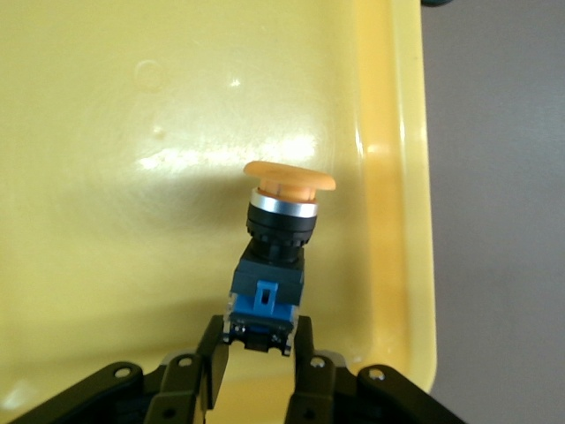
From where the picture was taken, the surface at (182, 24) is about 0.174 metres away.
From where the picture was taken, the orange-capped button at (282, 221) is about 0.134 metres away.
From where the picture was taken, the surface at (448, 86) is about 0.190 metres away.
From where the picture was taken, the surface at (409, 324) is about 0.179 metres away.
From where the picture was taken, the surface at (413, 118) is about 0.162 metres away.
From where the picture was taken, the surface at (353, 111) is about 0.185 metres away.
